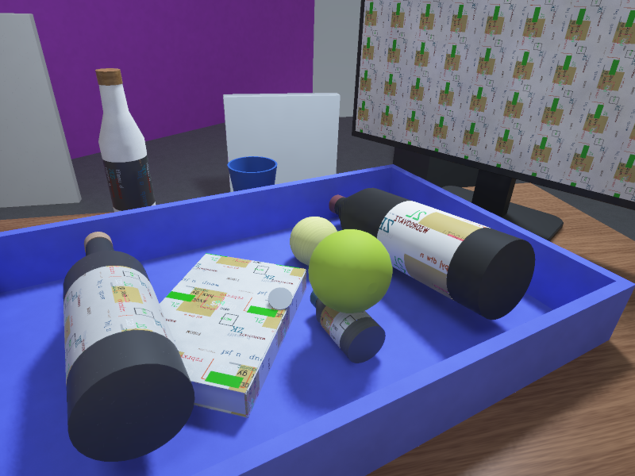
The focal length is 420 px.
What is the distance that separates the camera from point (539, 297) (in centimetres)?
52.0

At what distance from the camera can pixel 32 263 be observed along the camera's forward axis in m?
0.506

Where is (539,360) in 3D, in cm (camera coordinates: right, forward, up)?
(20.7, 39.5, -11.5)

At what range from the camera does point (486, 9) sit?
606 millimetres

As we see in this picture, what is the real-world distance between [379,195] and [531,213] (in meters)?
0.329

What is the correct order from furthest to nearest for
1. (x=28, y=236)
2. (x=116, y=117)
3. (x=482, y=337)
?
(x=116, y=117) → (x=28, y=236) → (x=482, y=337)

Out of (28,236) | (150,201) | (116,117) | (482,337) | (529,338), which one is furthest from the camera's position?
(150,201)

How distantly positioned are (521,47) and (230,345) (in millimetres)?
557

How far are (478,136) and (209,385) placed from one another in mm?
555

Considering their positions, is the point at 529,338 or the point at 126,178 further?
the point at 126,178

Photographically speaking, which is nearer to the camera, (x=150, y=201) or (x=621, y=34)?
(x=621, y=34)

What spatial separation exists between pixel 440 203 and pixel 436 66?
9.10 inches

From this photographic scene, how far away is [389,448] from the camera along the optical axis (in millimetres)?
324

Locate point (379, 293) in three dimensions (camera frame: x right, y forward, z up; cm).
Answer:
(5.8, 39.1, -5.1)

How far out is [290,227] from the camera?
26.36 inches

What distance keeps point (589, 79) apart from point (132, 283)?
0.602 metres

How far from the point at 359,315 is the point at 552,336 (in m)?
0.175

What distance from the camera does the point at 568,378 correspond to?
0.416 metres

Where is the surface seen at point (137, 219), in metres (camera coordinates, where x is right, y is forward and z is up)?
(-0.232, 0.545, 0.024)

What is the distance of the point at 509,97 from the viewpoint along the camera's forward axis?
62.7 centimetres

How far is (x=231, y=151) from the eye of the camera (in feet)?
7.655

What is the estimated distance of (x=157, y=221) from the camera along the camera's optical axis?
1.834 feet
